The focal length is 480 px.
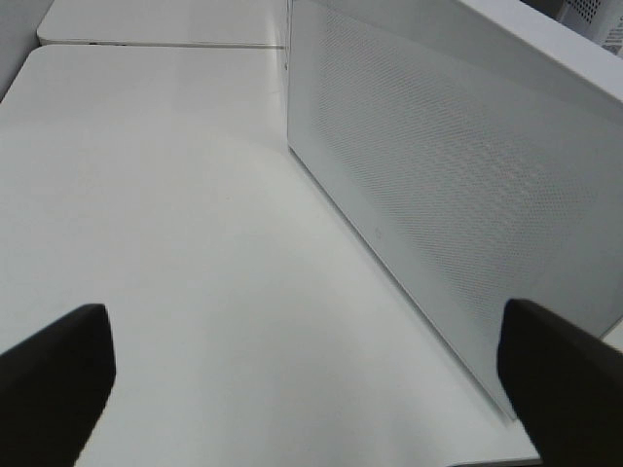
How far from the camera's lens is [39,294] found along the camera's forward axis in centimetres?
41.1

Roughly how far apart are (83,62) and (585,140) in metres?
0.631

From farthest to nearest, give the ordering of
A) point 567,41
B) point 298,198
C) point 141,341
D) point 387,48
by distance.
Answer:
1. point 298,198
2. point 141,341
3. point 387,48
4. point 567,41

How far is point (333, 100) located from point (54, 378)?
0.361 meters

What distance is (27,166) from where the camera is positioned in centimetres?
51.5

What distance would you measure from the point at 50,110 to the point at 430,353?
0.510 meters

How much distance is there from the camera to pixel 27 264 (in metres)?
0.432

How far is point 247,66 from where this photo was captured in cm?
66.4

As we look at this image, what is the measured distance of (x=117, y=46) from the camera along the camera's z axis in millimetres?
683

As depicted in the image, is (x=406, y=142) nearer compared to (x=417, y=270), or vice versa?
(x=406, y=142)

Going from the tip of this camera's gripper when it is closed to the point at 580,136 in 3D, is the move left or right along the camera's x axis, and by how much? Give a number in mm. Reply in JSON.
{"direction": "right", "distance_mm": 129}

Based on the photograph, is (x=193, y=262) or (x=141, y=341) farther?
(x=193, y=262)

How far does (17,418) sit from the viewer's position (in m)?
0.083

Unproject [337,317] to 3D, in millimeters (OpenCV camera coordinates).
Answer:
(23, 89, 408)

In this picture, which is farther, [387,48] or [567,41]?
[387,48]

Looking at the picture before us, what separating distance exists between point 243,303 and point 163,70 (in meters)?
0.383

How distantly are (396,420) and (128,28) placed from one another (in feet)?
2.129

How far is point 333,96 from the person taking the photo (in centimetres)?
42.0

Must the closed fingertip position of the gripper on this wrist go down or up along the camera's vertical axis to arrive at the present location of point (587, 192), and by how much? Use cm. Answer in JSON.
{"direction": "up", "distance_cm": 4.2}

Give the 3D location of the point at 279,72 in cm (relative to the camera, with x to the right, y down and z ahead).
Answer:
(-4.1, -19.1, 65.8)

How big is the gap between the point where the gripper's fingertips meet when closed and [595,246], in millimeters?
190

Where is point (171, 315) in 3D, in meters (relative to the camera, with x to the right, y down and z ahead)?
(-0.115, 0.086, 0.403)

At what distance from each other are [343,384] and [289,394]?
42 millimetres

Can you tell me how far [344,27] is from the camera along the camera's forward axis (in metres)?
0.373

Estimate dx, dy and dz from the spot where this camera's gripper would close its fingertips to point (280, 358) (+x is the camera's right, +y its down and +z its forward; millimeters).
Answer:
(-23, 84, 261)

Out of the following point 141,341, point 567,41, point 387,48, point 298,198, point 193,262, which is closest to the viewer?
point 567,41

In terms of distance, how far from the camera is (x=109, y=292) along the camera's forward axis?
41.6 centimetres
